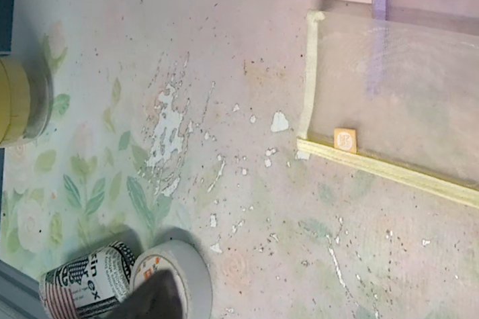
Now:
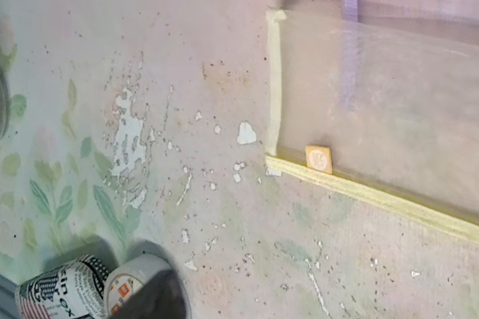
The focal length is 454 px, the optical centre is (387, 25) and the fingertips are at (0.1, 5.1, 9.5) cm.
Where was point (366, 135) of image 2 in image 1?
[388, 118]
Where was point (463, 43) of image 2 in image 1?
[474, 35]
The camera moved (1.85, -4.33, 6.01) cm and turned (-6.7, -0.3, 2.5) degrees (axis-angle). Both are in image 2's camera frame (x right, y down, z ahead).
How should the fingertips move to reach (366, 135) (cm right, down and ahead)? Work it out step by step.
In image 1: (388, 118)
Lens distortion: small
Corrected for the turn = (388, 118) rotated by (6.7, 0.3, -2.5) degrees = (393, 64)
Disparity in y = 64 − 135 = -71 px
Pixels from centre = 64 − 25 = 39 px
Depth = (focal length × move down − pixels from centre × move ahead) ÷ disparity = (454 × (-4.33) − 39 × 6.01) ÷ (-71) = (-1965.82 − 234.39) ÷ (-71) = -2200.21 ÷ (-71) = 31.0 cm
Right of the camera ≈ -1.5 cm
Down from the camera ≈ 7.0 cm
From the fingertips = (right, down, depth) − fingertips = (-1.5, 7.0, 31.0) − (0.1, 5.1, 9.5) = (-1.6, 1.9, 21.5) cm
Between the fingers? no
